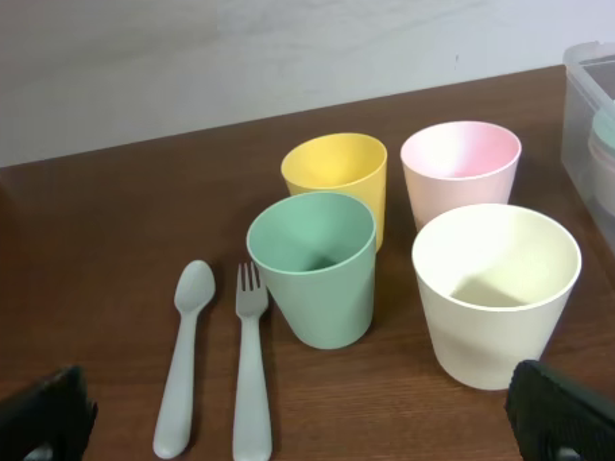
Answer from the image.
1. Estimate how far from the lens the point at 337,360 is.
Looks like 0.286 m.
2. Which has more distance from the camera: the point at 7,371 or the point at 610,10?
The point at 610,10 is the farther one.
3. From the camera, how far is the point at 563,175?
Its depth is about 0.387 m.
4. Depth reading at the point at 273,68?
I'd say 0.584 m.
